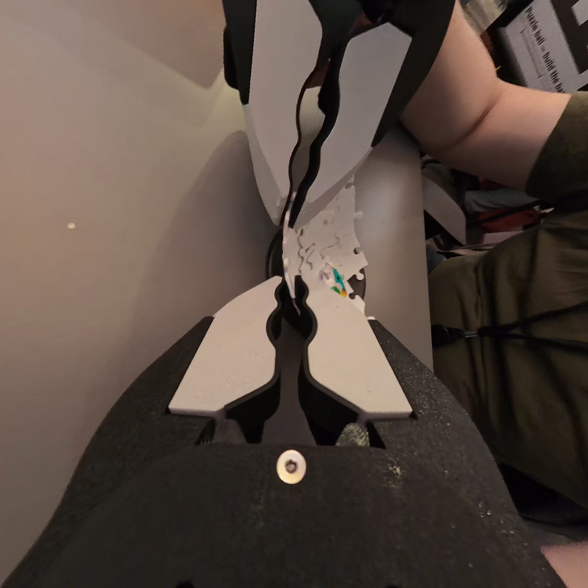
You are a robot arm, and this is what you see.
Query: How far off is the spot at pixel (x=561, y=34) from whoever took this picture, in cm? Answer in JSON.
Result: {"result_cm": 47}
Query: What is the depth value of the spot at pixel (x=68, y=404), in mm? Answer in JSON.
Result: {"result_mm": 108}
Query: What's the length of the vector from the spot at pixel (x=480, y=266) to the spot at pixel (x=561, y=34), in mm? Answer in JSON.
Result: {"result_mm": 516}
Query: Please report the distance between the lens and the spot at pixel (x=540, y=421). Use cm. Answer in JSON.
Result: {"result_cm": 27}
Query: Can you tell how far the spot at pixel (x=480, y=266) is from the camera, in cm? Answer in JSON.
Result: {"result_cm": 37}
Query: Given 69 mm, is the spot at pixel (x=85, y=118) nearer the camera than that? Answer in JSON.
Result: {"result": false}
